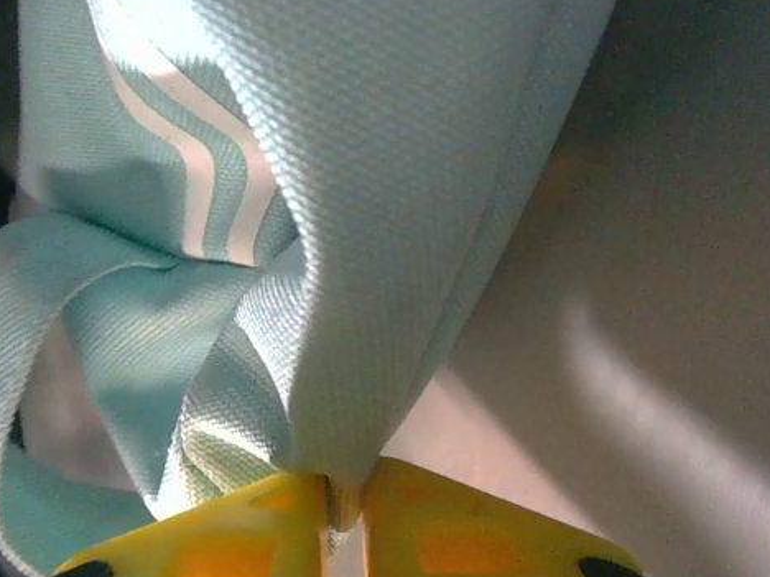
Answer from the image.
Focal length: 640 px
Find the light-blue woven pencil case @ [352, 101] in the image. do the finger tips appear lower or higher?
Lower

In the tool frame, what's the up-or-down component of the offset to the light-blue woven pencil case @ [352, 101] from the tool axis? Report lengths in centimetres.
Up: 5.6 cm

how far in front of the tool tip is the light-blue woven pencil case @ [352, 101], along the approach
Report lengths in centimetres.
Approximately 0.6 cm

